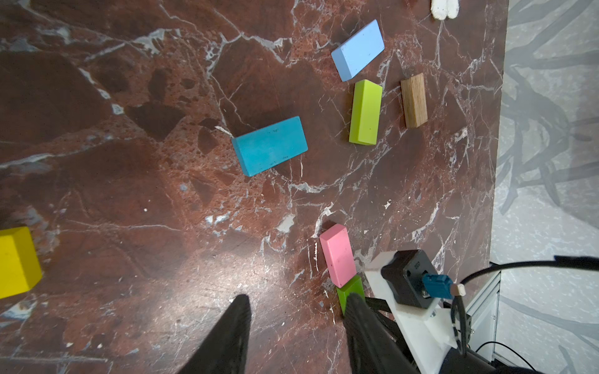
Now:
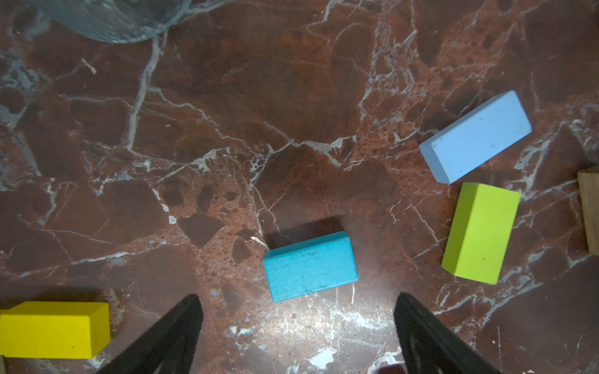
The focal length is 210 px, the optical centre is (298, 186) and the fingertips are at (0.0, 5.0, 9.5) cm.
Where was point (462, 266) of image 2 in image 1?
[360, 134]
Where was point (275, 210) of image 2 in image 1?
[235, 99]
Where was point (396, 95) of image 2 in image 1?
[314, 10]
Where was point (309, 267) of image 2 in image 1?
[274, 142]
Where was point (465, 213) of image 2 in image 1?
[359, 101]
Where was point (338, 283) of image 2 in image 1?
[296, 153]
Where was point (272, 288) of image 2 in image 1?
[246, 164]
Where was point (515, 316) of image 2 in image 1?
[382, 168]
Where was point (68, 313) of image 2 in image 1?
out of view
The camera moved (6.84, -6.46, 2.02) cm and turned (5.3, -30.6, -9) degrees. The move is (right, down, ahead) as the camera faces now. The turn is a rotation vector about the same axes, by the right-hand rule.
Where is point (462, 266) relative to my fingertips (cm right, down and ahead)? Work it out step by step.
Same point in image 1: (360, 134)
Lens distortion: small, but non-square pixels can throw off triangulation
Depth: about 14.1 cm
Right of the camera: about 11.0 cm
Down from the camera: about 5.1 cm
From the fingertips = (right, down, depth) - fingertips = (11.0, 5.1, 14.1) - (0.0, 5.0, 9.5) = (11.0, 0.1, 4.6) cm
Between the fingers? no
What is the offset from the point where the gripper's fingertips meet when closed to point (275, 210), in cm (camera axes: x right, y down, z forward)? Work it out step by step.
Same point in image 1: (235, 99)
Lens distortion: small, but non-square pixels can throw off triangulation
Depth: about 15.2 cm
Right of the camera: about -1.6 cm
Down from the camera: about 1.6 cm
From the fingertips = (right, down, depth) - fingertips = (-1.6, 1.6, 15.2) - (0.0, 5.0, 9.5) = (-1.6, -3.4, 5.7) cm
Between the fingers? no
